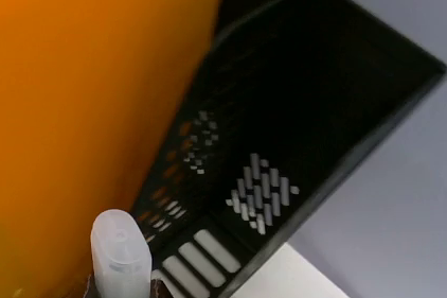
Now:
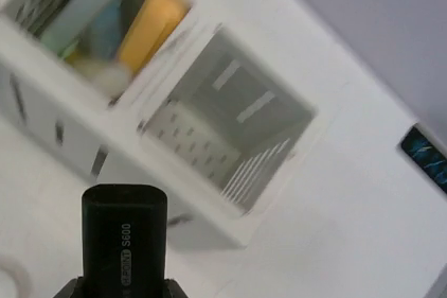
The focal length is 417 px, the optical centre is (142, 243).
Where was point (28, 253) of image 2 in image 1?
out of view
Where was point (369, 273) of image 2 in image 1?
out of view
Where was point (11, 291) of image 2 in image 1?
out of view
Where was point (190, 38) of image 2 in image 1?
out of view
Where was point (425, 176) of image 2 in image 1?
out of view
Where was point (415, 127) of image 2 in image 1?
out of view
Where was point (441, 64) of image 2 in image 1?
out of view
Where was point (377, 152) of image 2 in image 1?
out of view
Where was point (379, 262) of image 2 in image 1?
out of view
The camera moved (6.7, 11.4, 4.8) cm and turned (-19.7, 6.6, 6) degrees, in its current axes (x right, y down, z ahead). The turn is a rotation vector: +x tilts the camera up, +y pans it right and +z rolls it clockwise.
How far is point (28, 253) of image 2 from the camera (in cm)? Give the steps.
Same point in image 1: out of view, so can't triangulate
Depth ~ 34.7 cm
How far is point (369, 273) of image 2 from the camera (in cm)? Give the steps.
Same point in image 1: out of view, so can't triangulate
Depth ~ 40.1 cm
